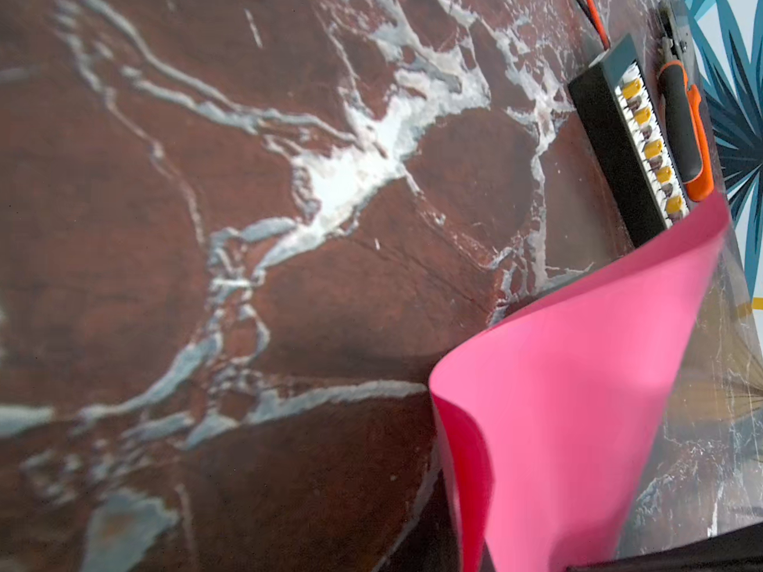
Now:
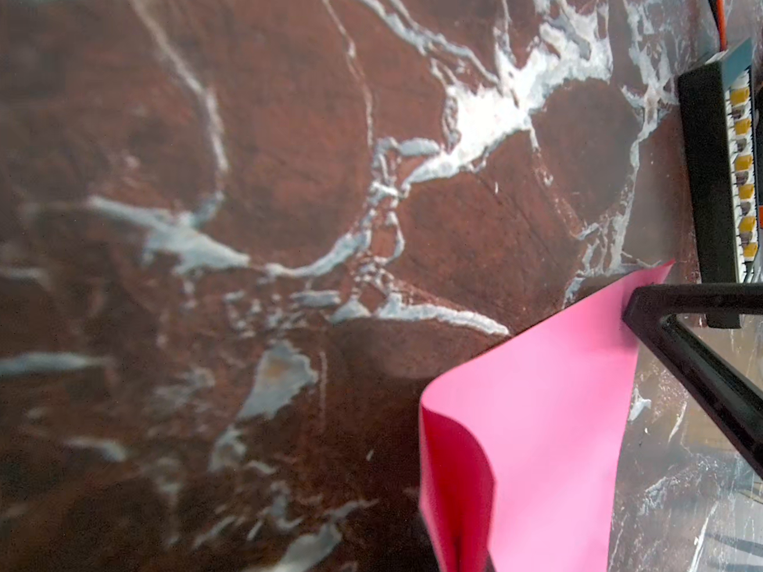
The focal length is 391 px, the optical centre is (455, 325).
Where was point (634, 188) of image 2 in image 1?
[544, 201]
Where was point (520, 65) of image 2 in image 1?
[379, 116]
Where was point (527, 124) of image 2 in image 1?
[401, 171]
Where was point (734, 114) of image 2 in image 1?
[631, 106]
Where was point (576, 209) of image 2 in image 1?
[480, 239]
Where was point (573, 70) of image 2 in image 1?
[445, 106]
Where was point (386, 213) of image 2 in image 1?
[237, 308]
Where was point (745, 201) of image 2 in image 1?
[666, 183]
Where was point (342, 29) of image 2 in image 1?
[141, 133]
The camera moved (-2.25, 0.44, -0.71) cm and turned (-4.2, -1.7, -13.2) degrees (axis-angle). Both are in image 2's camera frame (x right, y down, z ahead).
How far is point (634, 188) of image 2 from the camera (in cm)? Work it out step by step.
Match in image 1: (544, 201)
Lens distortion: small, but non-square pixels can throw off triangulation
Depth ~ 16.8 cm
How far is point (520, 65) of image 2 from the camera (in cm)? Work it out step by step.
Match in image 1: (379, 116)
Lens distortion: small, but non-square pixels can throw off triangulation
Depth ~ 11.1 cm
